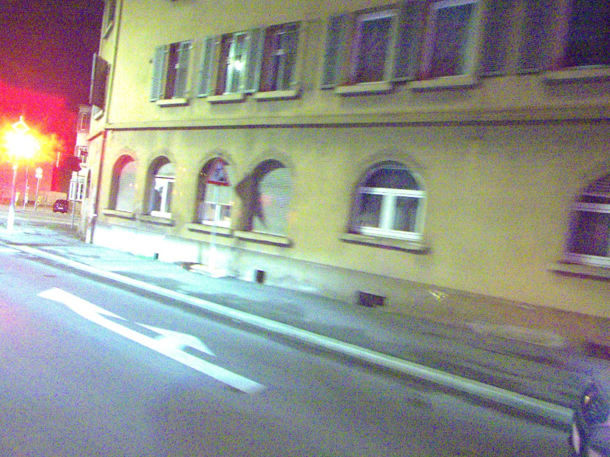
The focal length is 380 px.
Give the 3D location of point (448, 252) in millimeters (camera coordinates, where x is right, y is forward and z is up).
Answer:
(2745, 7059, -441)

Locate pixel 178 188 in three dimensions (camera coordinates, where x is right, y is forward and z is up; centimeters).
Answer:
(-363, 1103, 111)

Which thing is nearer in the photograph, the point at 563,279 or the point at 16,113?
the point at 563,279

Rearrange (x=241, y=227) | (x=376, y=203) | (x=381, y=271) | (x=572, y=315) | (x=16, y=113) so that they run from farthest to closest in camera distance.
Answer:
(x=16, y=113)
(x=241, y=227)
(x=376, y=203)
(x=381, y=271)
(x=572, y=315)

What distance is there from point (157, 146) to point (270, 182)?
14.2 feet

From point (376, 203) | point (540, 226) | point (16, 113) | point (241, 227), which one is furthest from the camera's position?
point (16, 113)

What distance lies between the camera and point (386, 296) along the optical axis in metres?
7.61

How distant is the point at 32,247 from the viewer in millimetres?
10923

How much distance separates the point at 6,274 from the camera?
24.6 ft

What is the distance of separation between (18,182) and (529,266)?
87.9 metres

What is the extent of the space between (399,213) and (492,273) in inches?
90.8

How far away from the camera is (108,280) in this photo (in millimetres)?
8157

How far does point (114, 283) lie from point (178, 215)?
11.4ft

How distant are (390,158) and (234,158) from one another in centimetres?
424

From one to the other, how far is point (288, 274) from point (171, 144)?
552 centimetres

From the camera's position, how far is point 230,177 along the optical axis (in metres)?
10.2

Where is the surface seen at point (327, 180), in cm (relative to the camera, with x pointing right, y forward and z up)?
(52, 852, 104)

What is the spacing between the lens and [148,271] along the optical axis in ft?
30.4

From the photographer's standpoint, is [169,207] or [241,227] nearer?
[241,227]

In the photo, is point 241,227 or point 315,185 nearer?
point 315,185

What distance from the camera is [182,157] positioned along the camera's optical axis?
11.0 meters

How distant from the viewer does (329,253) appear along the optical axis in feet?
27.5

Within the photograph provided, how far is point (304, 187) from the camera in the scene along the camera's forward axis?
885cm
